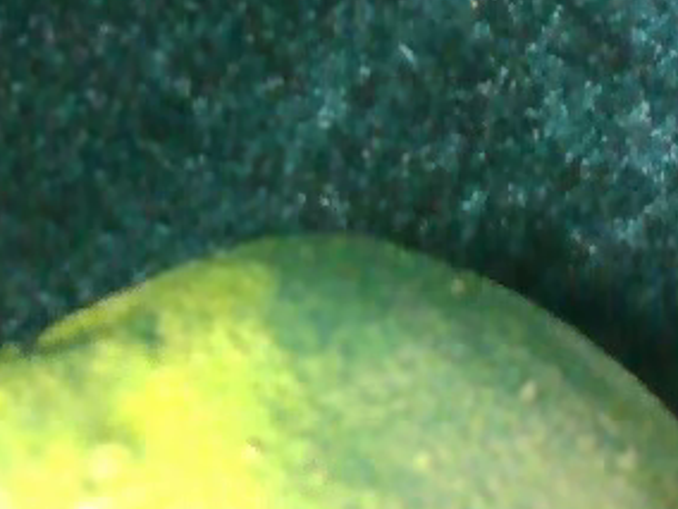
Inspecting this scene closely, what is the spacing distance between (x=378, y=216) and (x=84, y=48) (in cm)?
3.7

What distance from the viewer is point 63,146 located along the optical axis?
15.3cm

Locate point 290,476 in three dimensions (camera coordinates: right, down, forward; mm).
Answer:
(-3, 12, 82)

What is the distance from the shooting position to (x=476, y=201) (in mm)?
159

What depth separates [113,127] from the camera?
6.09 inches

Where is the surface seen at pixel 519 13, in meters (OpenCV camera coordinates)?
(0.021, -0.028, 0.165)

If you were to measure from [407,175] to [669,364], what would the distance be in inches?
1.36

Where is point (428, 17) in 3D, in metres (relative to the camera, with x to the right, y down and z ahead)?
(0.010, -0.027, 0.164)

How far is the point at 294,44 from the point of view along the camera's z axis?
0.160 metres

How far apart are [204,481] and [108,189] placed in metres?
0.076

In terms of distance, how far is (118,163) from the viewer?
0.154 meters

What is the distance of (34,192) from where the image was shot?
0.498 ft

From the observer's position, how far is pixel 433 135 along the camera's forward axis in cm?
16.0

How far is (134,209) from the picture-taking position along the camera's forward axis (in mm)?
153

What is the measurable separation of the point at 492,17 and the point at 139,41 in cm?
4.0

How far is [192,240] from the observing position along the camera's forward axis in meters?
0.153

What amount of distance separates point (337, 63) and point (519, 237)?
1.09 inches
